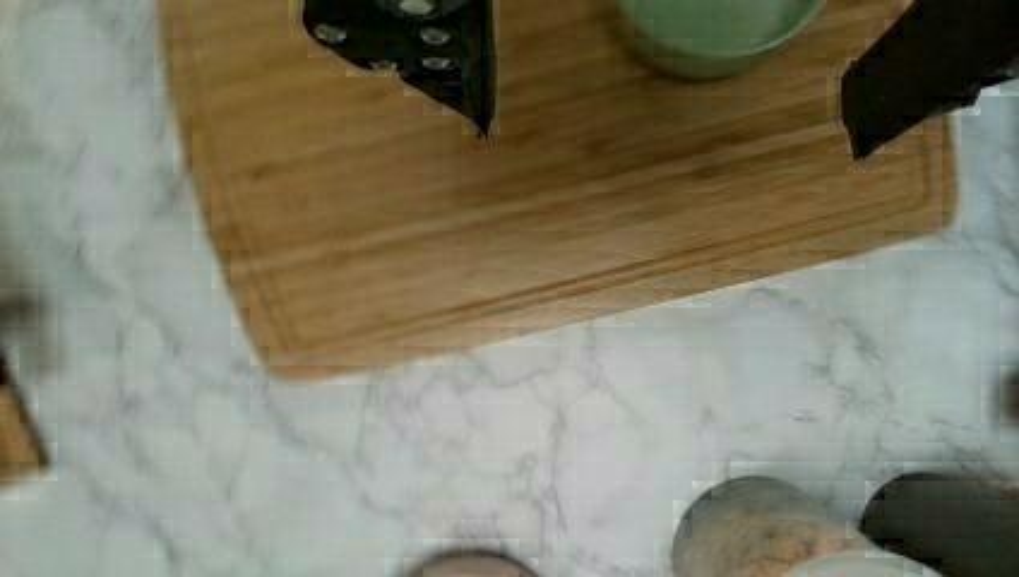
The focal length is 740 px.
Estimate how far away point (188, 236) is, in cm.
43.7
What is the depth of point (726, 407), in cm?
42.6
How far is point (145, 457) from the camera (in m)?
0.435
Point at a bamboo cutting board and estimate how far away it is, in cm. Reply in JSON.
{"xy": [419, 241], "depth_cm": 42.2}
